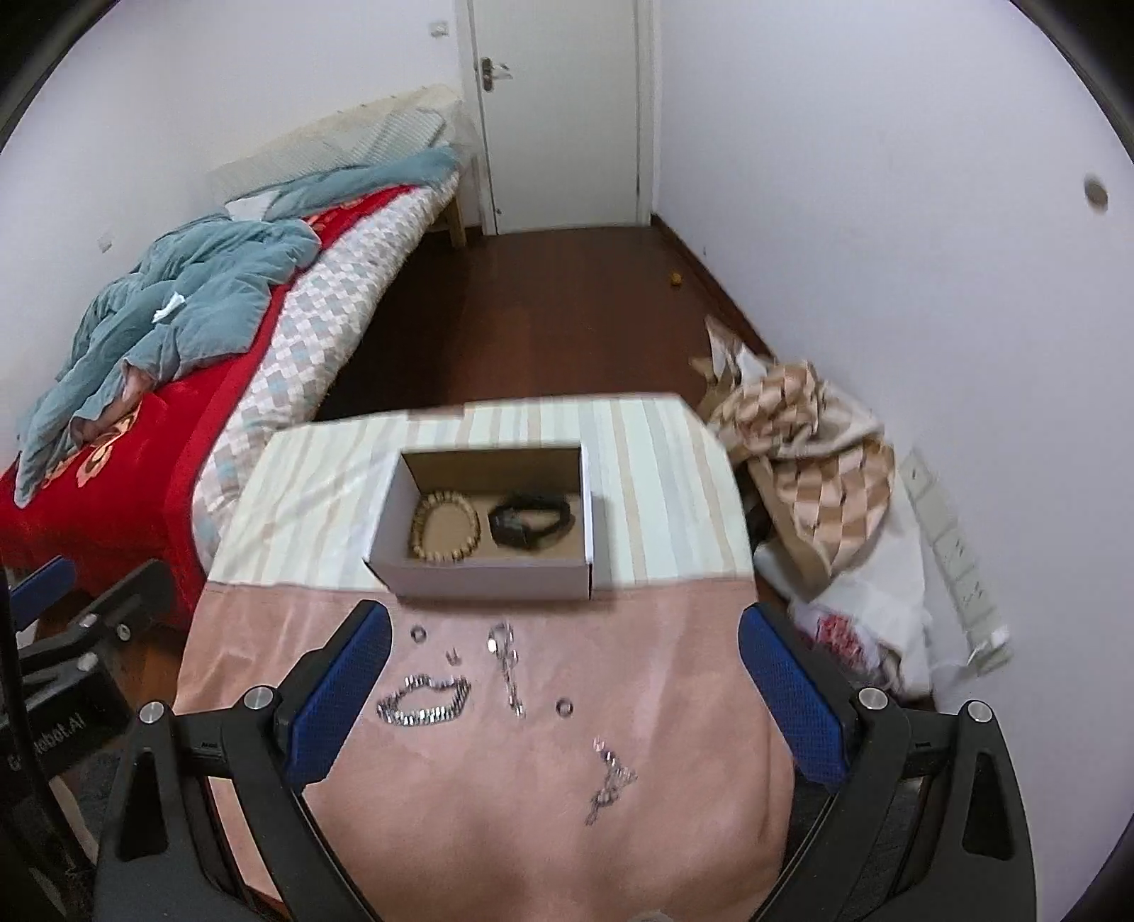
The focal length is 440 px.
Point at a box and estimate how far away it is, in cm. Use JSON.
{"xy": [557, 571], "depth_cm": 31.6}
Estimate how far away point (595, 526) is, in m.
0.405
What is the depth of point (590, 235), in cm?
200.0
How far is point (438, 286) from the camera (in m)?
1.705
